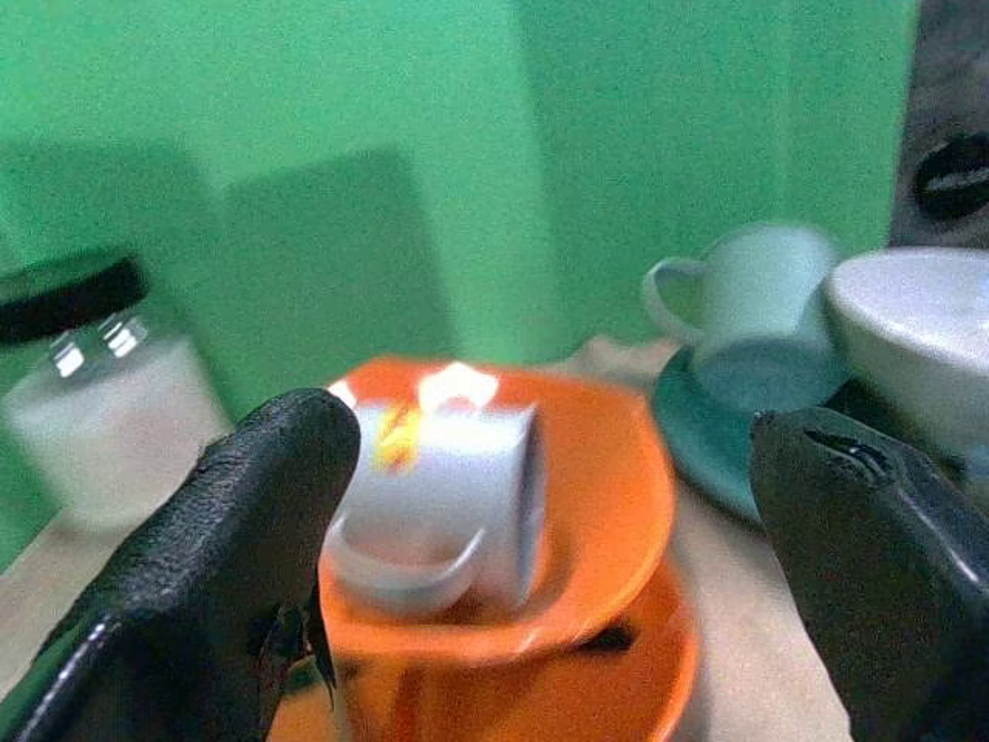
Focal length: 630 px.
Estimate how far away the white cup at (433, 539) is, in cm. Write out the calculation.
Real size ≈ 7.6 cm
Opposite edges: (433, 611), (435, 412)
Size in the image = sqrt((435 - 433)^2 + (611 - 412)^2) = 199 px
Depth = focal length * real size / size in the image = 630 * 7.6 / 199 = 24.1 cm
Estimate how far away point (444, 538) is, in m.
0.223
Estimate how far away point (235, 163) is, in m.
0.374
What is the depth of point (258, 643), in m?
0.069
